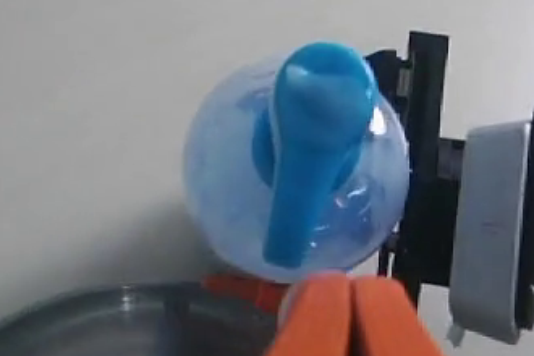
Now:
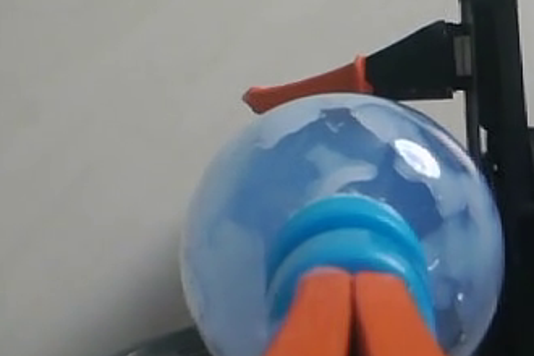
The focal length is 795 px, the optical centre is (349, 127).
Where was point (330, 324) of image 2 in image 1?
on the gripper
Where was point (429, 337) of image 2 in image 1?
on the gripper
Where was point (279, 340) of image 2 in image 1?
on the gripper
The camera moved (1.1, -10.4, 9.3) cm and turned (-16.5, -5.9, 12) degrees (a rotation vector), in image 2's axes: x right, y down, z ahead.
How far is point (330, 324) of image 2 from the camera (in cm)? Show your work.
Same point in image 1: it moves with the camera, so can't triangulate
Depth ≈ 9.8 cm
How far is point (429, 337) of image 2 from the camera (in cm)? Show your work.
Same point in image 1: it moves with the camera, so can't triangulate
Depth ≈ 9.7 cm
